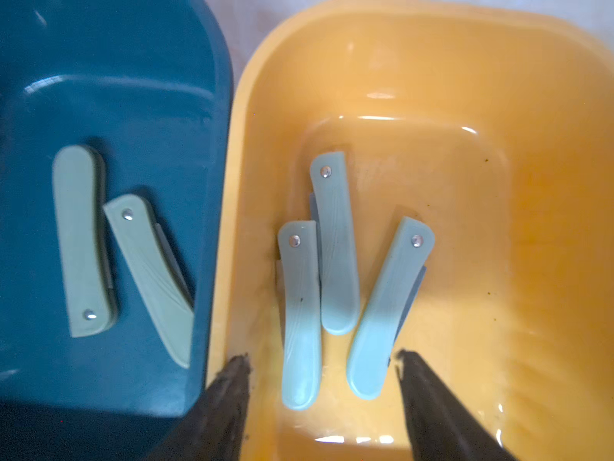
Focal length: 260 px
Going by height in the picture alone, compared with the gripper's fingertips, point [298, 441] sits lower.
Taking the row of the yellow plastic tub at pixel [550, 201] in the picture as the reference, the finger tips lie below it.
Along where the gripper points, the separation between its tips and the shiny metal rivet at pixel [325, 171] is 3.4 inches.
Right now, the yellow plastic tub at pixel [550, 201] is 5.6 inches from the gripper tips.
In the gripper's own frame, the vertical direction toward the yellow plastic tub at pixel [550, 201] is up.
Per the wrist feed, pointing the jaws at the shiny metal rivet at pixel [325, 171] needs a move up.
